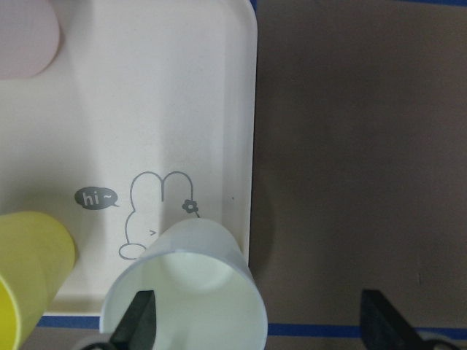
am i left of the tray @ x=127, y=140
Reply YES or NO.

NO

how far do I still have to push forward to be even with the tray @ x=127, y=140
Give it in cm.

The forward offset of the tray @ x=127, y=140 from the gripper's fingertips along the gripper's axis is 5.8cm.

How much higher or lower than the tool line is the tray @ x=127, y=140, as seen by the wrist camera, in cm?

The TCP, moving up or down in the tool frame to center on the tray @ x=127, y=140, needs to go 7.4cm up.

